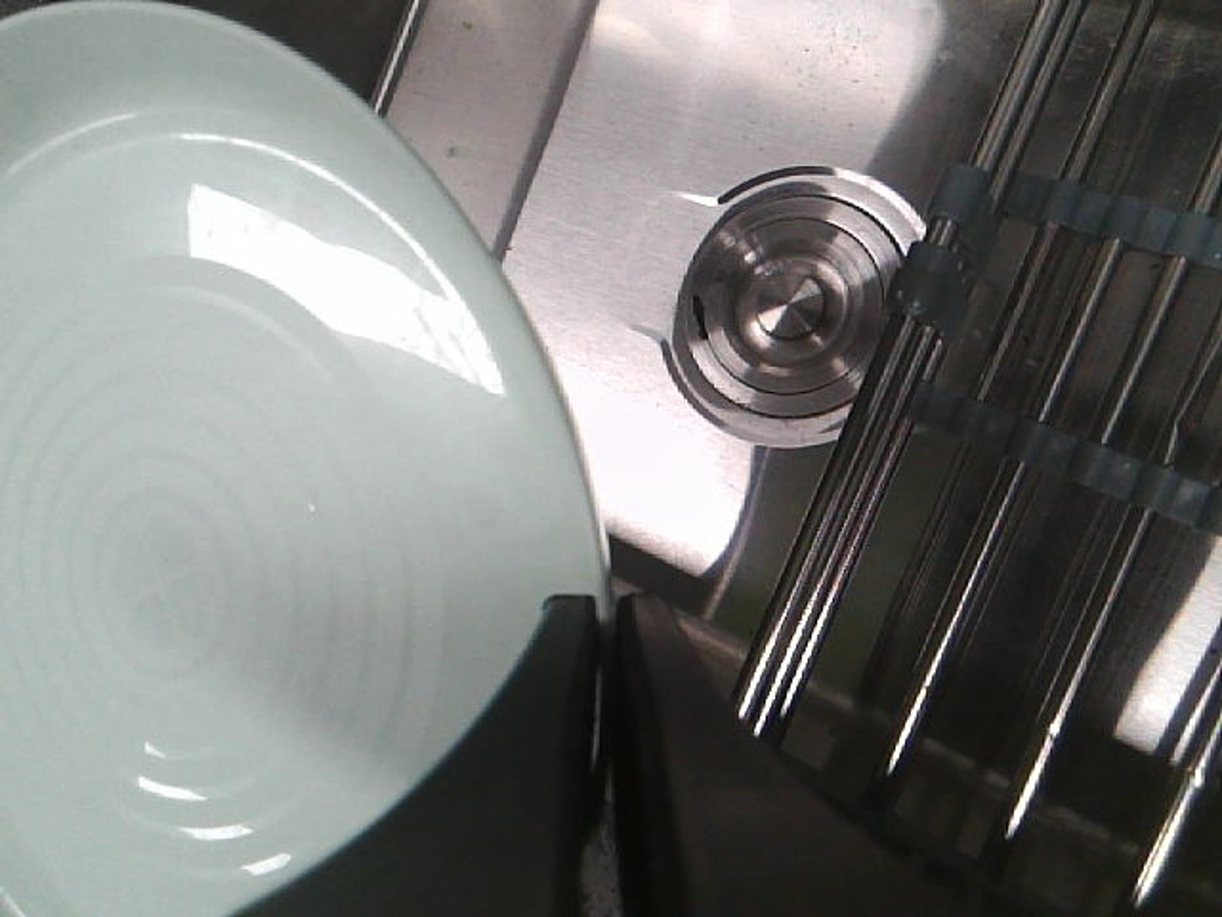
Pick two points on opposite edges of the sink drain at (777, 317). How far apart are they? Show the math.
Real size ≈ 13.6 cm
Edges: (732, 431), (837, 171)
Size in pixels = √((837 − 732)² + (431 − 171)²) = 280 px
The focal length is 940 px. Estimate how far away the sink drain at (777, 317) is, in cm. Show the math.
Depth = focal length × real size ÷ size in pixels = 940 × 13.6 ÷ 280 = 45.7 cm
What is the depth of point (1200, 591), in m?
0.385
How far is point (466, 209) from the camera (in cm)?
54.0
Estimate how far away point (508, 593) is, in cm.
13.3
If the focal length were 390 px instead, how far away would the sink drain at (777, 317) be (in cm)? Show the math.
Depth = focal length × real size ÷ size in pixels = 390 × 13.6 ÷ 280 = 18.9 cm
